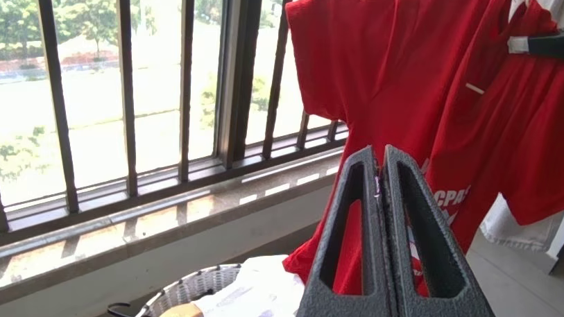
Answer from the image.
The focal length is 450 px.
In this photo, of the spot at (x=551, y=290) and the spot at (x=51, y=96), the one closer to the camera is the spot at (x=51, y=96).
Between the spot at (x=204, y=232) and the spot at (x=149, y=10), the more distant from the lens is the spot at (x=204, y=232).
The distance from the camera to the spot at (x=141, y=239) comes out to 109 cm.
The camera is separated from the spot at (x=156, y=107) by 112 cm.
Relative to the camera, the spot at (x=18, y=198) sits at a depth of 102 cm.
